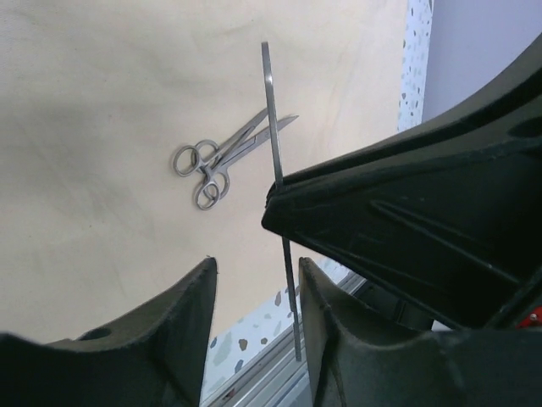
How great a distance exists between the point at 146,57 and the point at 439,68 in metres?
0.649

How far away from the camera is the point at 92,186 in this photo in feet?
0.669

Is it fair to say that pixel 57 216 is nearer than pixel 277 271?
Yes

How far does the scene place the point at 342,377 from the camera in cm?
5.3

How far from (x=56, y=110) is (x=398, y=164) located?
18.3 cm

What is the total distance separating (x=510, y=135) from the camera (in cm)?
8.8

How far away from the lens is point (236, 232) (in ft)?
1.037

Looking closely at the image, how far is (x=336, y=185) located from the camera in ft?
0.345

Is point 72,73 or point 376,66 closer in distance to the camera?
point 72,73

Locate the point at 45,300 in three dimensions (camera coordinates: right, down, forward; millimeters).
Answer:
(-138, 56, 195)

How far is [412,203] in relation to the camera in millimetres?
102

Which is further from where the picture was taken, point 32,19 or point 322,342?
point 32,19

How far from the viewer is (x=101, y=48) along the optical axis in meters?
0.193

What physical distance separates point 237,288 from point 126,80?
212 millimetres

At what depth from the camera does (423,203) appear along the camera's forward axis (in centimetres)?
10.2

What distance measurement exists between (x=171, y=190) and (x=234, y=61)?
11.9cm

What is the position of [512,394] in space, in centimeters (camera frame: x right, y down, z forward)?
(2.2, 1.7, 3.0)

